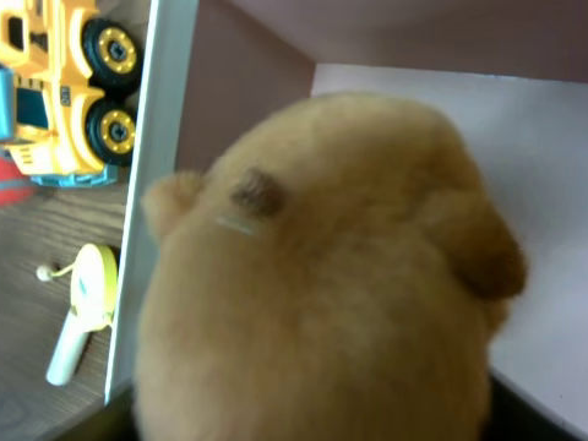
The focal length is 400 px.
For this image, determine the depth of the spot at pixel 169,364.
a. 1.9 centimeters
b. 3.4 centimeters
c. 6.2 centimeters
c.

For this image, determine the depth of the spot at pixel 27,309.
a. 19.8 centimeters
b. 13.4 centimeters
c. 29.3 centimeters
c.

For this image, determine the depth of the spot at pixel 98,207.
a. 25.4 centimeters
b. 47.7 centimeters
a.

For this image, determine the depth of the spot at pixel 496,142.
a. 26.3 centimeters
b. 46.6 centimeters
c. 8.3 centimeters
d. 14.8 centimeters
d.

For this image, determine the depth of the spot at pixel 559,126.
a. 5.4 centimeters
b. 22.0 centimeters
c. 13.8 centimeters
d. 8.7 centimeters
c.

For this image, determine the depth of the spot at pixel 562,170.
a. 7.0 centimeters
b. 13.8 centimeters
b.

